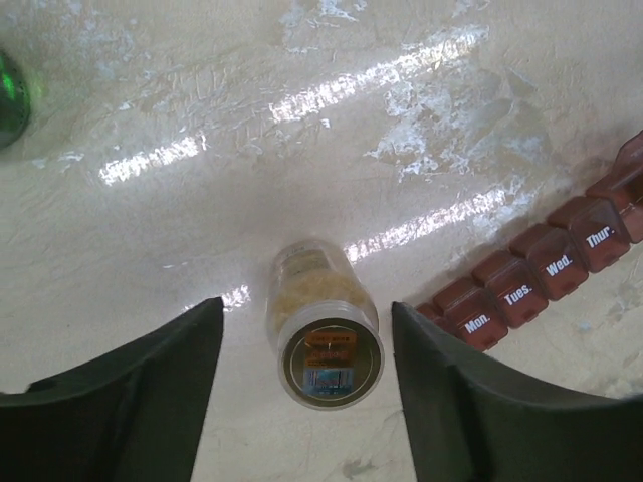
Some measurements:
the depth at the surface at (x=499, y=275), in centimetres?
22.2 cm
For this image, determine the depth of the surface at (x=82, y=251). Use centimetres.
21.4 cm
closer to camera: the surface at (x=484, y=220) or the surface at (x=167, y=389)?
the surface at (x=167, y=389)
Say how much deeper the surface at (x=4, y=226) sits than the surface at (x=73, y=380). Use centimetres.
13.2 cm
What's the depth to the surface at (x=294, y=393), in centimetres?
14.2 cm
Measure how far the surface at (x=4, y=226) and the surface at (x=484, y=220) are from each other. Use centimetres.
26.9 cm
